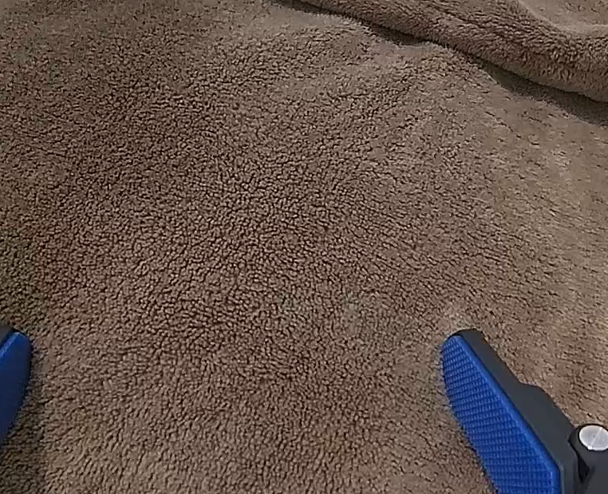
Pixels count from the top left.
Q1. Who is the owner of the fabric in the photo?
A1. The photo does not show who owns the fabric, so this cannot be determined.

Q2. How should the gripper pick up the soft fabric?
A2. It should pinch a raised fold of the fabric gently between its fingers and lift slowly.

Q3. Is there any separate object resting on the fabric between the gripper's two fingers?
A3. No, only bare fabric is visible.

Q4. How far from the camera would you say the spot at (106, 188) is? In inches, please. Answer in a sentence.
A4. The distance from the camera to the spot at (106, 188) is 5.3 inches.

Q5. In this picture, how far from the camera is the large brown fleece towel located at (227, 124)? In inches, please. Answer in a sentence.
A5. In this image, the depth of the large brown fleece towel located at (227, 124) is roughly 6.0 inches.

